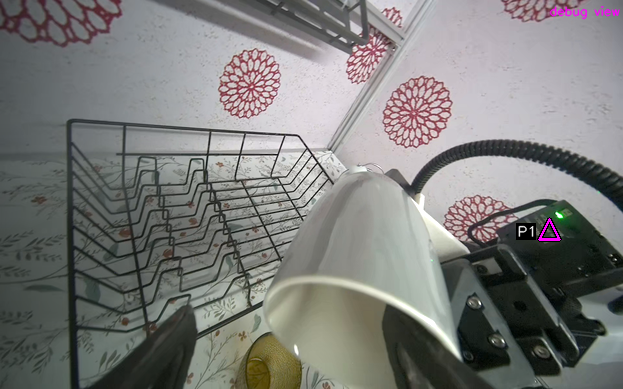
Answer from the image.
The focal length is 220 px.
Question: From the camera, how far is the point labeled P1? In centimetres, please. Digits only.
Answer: 13.5

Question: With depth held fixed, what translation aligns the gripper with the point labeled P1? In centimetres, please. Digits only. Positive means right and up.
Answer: [+15.7, +0.8]

